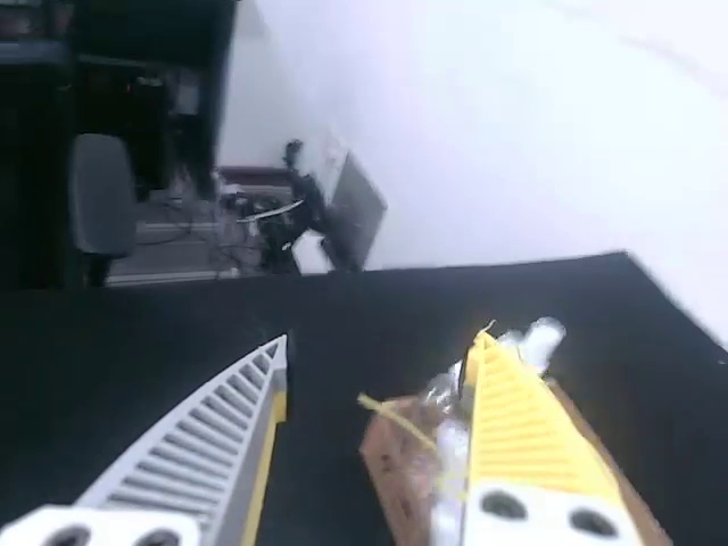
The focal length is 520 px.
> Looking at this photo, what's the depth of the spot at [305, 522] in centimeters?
32.5
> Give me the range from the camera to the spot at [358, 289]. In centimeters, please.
50.6
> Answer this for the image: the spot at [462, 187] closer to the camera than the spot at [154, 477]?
nope
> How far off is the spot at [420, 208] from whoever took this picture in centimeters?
107.2
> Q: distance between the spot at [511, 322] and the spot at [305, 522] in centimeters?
29.7
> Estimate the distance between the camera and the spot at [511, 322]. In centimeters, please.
52.6
